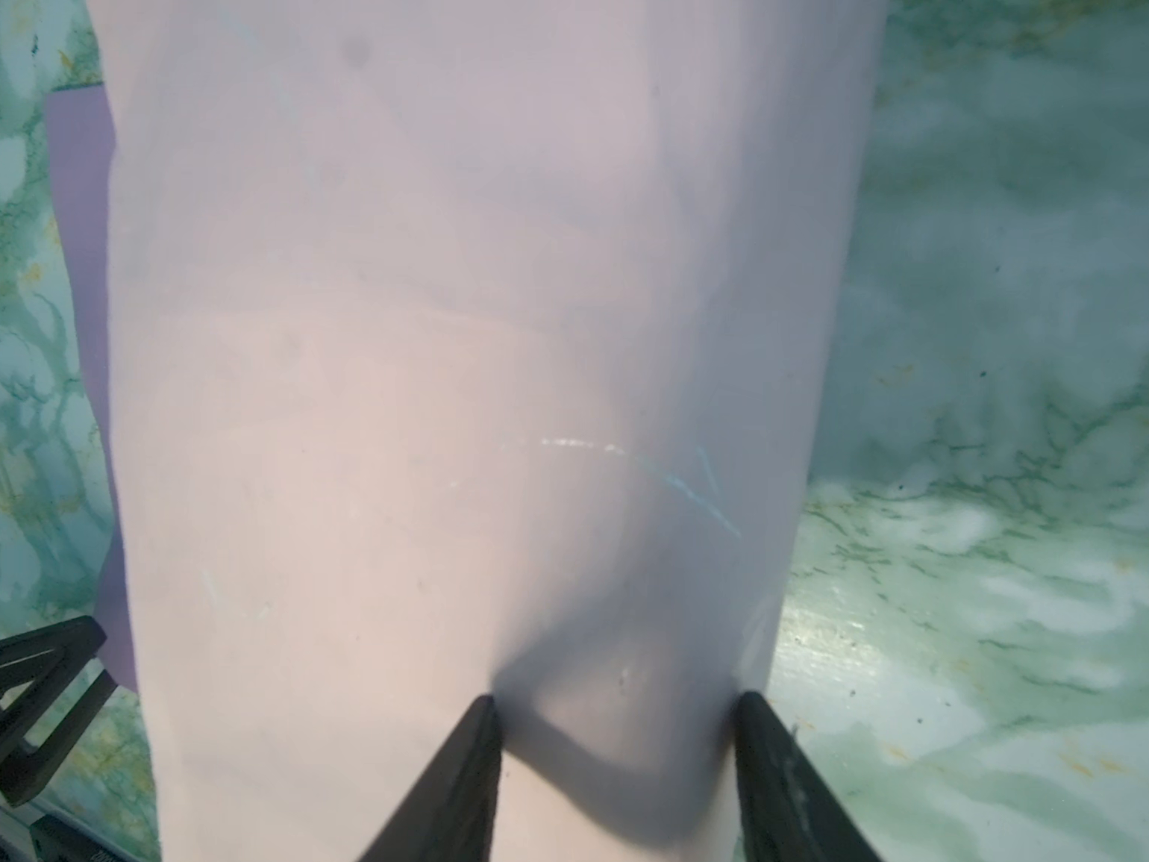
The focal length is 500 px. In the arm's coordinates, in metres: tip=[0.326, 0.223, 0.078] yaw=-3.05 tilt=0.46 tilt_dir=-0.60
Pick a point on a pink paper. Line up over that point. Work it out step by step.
Pink paper: at (479, 389)
Spot straight below the gripper: (610, 720)
Error right in the picture ≈ -0.016 m
Error up in the picture ≈ 0.060 m
Picture right, in the arm's axes = (cos(yaw), sin(yaw)) = (cos(-3.05), sin(-3.05)) = (-0.996, -0.091)
Picture up, in the arm's axes = (-sin(yaw), cos(yaw)) = (0.091, -0.996)
Move = error right × picture right + error up × picture up = -0.016 × (-0.996, -0.091) + 0.060 × (0.091, -0.996) = (0.021, -0.058) m
Goal = tip + move = (0.326, 0.223) + (0.021, -0.058) = (0.347, 0.165) m
Length of the move = √(0.021² + (-0.058)²) = 0.062 m
Lined up before the move (within 0.02 m)? 0.062 ≥ 0.02, so no
